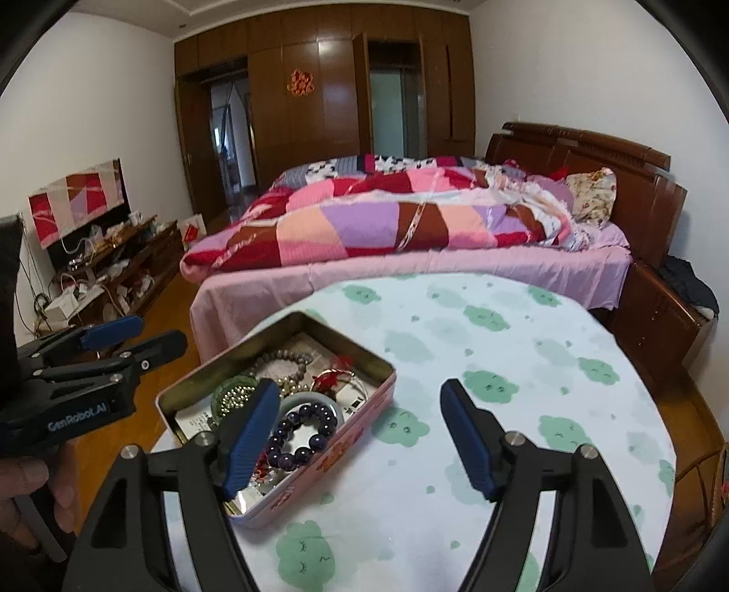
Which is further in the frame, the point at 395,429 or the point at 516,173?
the point at 516,173

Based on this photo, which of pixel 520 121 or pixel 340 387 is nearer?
pixel 340 387

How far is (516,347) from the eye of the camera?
1.024ft

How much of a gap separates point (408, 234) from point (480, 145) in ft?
9.39

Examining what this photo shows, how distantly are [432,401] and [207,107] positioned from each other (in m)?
4.34

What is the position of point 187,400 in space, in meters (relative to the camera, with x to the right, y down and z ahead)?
(-0.177, 0.094, 0.244)

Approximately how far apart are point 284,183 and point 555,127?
2.02 m

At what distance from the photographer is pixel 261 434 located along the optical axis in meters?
0.09

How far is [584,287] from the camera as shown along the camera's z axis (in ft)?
2.89

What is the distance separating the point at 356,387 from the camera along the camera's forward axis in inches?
11.33

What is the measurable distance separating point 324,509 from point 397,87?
429.7 centimetres

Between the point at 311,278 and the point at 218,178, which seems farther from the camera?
the point at 218,178

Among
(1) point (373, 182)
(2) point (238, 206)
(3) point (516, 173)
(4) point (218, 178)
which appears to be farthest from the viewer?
(2) point (238, 206)

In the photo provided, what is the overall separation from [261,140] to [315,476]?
3.35 meters

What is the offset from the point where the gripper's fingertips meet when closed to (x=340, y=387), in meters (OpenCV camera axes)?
(-0.018, 0.045, 0.160)

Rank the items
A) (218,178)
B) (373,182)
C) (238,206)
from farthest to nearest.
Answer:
1. (238,206)
2. (218,178)
3. (373,182)

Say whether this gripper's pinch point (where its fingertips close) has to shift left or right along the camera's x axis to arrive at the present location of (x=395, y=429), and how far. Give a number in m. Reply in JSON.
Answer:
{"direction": "right", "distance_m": 0.037}

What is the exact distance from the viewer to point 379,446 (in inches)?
9.23

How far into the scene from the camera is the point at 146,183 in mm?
1824

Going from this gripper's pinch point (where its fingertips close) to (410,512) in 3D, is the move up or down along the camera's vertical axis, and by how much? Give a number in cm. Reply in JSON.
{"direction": "down", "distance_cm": 12.5}

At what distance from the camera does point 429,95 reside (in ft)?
7.71

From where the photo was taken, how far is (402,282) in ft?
1.47

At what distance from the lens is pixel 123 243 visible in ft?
4.54

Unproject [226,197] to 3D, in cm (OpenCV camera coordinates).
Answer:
(-191.7, -168.8, 359.3)

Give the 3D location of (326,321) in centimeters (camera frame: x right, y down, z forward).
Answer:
(-4.0, 1.4, 37.9)

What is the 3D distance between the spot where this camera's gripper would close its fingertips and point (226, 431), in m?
0.07

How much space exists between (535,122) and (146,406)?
129.79 inches
